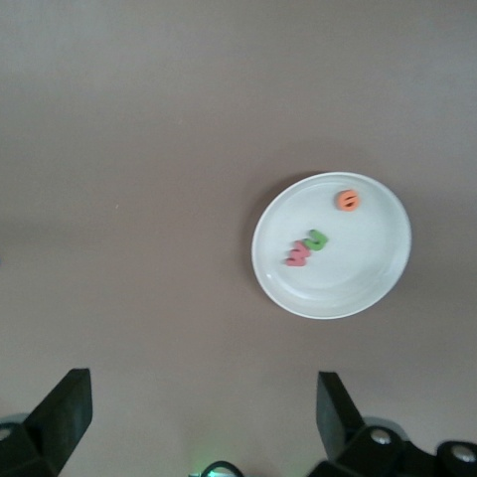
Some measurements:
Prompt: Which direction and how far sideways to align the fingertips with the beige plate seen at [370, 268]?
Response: right by 19.7 centimetres

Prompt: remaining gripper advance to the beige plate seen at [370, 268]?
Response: about 34.7 centimetres

